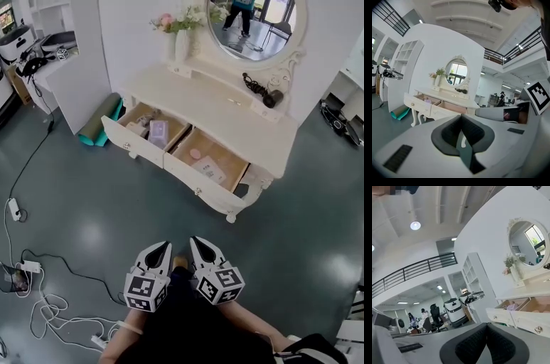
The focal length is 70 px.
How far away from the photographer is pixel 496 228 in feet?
3.301

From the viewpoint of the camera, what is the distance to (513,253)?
0.818 m

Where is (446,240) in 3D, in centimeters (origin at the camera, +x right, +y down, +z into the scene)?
(-106.4, -228.6, 507.1)

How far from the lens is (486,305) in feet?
4.817

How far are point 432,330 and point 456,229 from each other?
5900 mm

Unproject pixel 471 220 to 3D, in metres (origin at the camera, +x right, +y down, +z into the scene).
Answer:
(0.169, -1.410, 1.745)

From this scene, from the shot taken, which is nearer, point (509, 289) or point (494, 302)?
point (509, 289)

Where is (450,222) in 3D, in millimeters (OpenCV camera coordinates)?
(-1035, -3932, 5354)

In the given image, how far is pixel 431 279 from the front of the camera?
3.916 meters

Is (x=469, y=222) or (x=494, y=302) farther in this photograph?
(x=469, y=222)

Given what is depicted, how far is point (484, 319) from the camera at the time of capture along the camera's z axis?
1.370 meters

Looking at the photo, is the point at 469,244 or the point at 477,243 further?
the point at 469,244

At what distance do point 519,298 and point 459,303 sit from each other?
2613mm

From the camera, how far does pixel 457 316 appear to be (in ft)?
8.358

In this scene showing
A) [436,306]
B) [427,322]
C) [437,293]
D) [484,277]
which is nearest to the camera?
[484,277]

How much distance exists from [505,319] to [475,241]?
6.039 feet

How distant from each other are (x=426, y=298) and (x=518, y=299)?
5.894 meters

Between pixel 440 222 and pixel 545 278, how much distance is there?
6737 millimetres

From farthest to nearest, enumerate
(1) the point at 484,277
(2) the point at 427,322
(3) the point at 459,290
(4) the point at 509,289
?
(3) the point at 459,290, (2) the point at 427,322, (1) the point at 484,277, (4) the point at 509,289

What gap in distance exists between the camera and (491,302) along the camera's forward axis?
4.893 feet

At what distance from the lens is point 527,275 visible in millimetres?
665

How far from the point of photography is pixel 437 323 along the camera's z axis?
235.3 cm

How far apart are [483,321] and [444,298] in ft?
14.756
